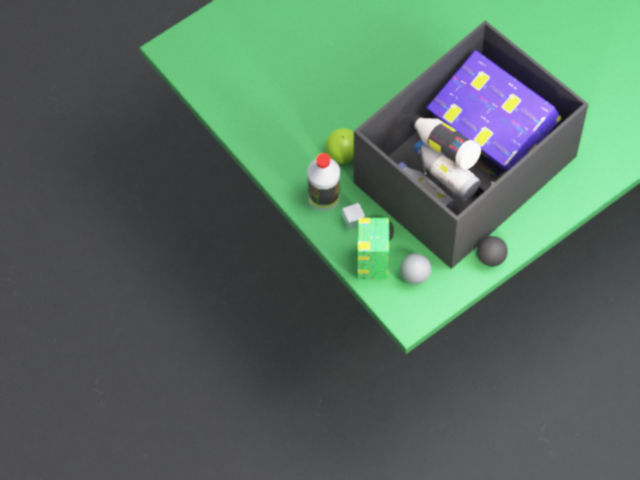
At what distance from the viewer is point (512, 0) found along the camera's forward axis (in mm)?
4150

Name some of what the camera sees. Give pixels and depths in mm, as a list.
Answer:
- cube [352, 215]: 3847 mm

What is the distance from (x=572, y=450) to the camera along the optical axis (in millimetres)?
4308

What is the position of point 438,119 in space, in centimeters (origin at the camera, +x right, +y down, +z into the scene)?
(25.9, -26.4, 390.4)

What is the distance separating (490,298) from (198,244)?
0.76 m

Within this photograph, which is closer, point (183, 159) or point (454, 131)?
point (454, 131)

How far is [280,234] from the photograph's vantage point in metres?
4.59

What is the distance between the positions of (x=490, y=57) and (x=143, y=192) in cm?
113.8

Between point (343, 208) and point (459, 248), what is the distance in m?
0.27

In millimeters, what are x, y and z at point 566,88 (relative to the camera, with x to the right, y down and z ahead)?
(522, -321, 3776)

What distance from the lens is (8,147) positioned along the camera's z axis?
4725 millimetres

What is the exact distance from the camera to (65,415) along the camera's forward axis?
4.37 meters

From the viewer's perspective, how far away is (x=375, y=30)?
4.12 metres

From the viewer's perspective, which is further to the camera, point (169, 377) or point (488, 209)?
point (169, 377)

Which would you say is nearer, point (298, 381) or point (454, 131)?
point (454, 131)

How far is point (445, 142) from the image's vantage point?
3.72 metres

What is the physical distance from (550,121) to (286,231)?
1.02 metres

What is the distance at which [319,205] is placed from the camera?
3.88 meters
